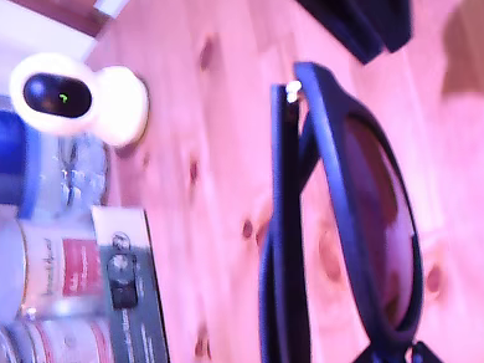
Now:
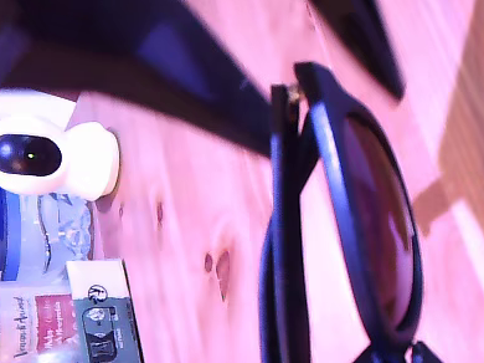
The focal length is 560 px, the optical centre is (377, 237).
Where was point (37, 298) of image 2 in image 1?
[65, 241]
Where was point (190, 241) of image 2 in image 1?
[228, 206]
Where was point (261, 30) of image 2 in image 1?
hidden
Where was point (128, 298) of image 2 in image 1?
[149, 248]
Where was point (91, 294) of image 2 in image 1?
[115, 241]
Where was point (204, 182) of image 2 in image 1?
[249, 151]
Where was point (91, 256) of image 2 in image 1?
[105, 200]
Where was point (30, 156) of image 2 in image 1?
[61, 96]
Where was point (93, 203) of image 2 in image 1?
[112, 147]
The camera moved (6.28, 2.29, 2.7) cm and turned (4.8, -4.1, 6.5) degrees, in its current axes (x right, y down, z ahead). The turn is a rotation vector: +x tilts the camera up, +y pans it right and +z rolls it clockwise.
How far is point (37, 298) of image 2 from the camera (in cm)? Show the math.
In image 1: (65, 241)
Lens distortion: small
Without the rotation = (65, 241) rotated by (-4.8, 4.1, -6.5) degrees = (119, 319)
Shift in x = 119 - 37 = 82 px
Pixels from centre = 119 - 377 = -258 px
Depth = (focal length * move right - pixels from centre * move ahead) / shift = (560 * 6.28 - (-258) * 2.7) / 82 = (3516.8 - (-696.6)) / 82 = 4213.4 / 82 = 51.4 cm
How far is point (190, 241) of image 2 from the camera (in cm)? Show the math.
In image 1: (228, 206)
Lens distortion: small
Without the rotation = (228, 206) rotated by (-4.8, 4.1, -6.5) degrees = (270, 268)
Shift in x = 270 - 190 = 80 px
Pixels from centre = 270 - 377 = -107 px
Depth = (focal length * move right - pixels from centre * move ahead) / shift = (560 * 6.28 - (-107) * 2.7) / 80 = (3516.8 - (-288.9)) / 80 = 3805.7 / 80 = 47.6 cm
